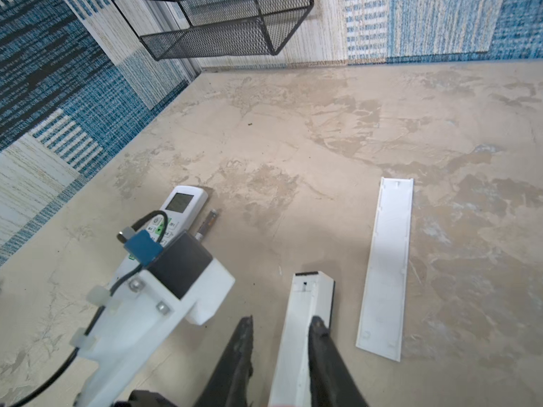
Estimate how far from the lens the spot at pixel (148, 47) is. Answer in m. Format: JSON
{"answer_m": 0.484}

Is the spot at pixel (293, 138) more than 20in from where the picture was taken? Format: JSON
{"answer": false}

